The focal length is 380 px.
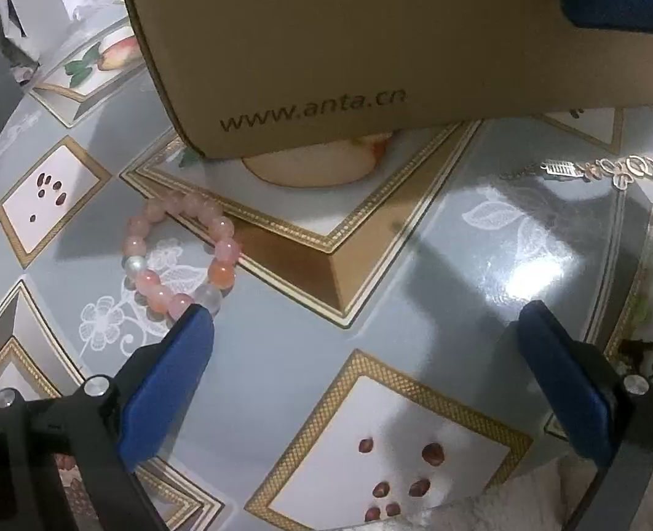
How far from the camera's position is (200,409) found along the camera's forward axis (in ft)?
0.369

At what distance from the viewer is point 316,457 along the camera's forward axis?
105 mm

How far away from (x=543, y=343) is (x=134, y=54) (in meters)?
0.301

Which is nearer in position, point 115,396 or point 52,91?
point 115,396

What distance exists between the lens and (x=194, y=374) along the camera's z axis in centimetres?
10.3

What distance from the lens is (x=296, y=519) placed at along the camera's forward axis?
101mm

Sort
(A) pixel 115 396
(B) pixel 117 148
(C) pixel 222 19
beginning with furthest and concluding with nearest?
(B) pixel 117 148
(C) pixel 222 19
(A) pixel 115 396

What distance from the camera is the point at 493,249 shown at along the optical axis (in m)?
0.127

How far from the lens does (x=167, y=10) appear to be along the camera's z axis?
0.304 feet

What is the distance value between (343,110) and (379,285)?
0.072m

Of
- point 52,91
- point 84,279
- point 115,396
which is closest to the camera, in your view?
point 115,396

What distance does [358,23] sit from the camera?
0.355 feet

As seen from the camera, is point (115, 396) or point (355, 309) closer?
point (115, 396)

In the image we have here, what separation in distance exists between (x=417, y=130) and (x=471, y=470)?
0.140 metres

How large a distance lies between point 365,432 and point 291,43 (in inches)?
5.05

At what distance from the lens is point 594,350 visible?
3.05 inches

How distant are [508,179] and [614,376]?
0.098 meters

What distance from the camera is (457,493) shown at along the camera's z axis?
10.0 centimetres

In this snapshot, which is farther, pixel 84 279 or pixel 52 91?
pixel 52 91

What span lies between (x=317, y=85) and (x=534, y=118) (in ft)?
0.366

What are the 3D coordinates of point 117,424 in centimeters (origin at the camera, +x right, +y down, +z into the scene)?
(-4.5, 3.5, 6.6)

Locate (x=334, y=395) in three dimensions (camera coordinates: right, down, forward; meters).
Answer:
(0.002, 0.040, 0.112)

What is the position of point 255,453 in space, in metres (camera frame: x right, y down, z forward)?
(-0.023, 0.059, 0.106)
